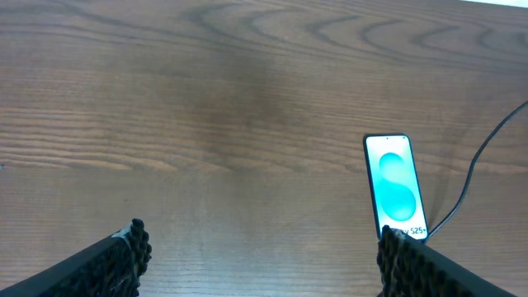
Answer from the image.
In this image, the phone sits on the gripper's right.
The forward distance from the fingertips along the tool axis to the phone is 27.0 cm.
